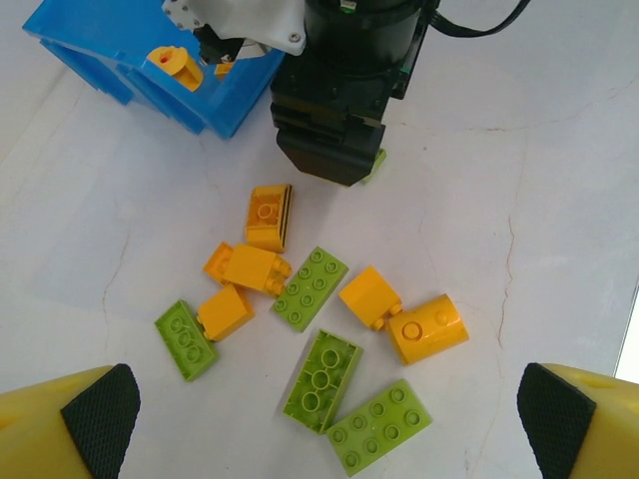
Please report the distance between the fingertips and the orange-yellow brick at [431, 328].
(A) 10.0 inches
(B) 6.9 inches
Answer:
(B) 6.9 inches
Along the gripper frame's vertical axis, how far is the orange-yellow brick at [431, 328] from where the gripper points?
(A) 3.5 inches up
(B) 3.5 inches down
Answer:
(B) 3.5 inches down
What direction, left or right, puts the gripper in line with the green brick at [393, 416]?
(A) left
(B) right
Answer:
(B) right
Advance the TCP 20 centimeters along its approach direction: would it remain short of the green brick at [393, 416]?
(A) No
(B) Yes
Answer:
(A) No
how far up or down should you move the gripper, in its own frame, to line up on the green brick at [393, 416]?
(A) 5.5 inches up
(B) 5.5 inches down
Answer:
(B) 5.5 inches down
